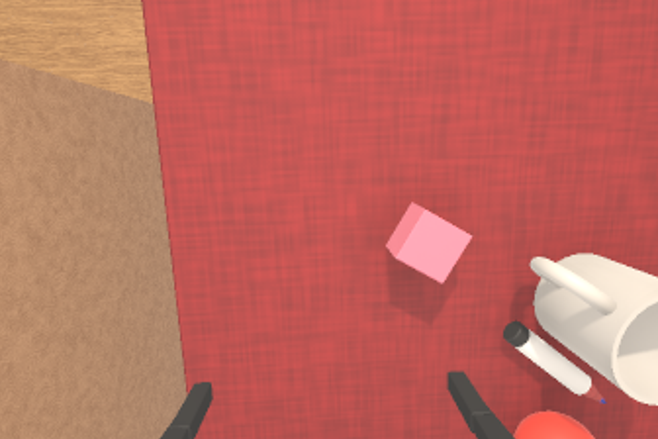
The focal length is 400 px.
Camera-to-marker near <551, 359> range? About 281 millimeters
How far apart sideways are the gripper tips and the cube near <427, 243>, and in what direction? Right by 61 millimeters
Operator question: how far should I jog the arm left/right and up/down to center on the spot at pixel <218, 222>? Left by 73 millimeters; up by 41 millimeters
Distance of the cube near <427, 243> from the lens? About 240 millimeters
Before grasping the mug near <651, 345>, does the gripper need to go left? No
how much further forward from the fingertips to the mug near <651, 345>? About 100 millimeters
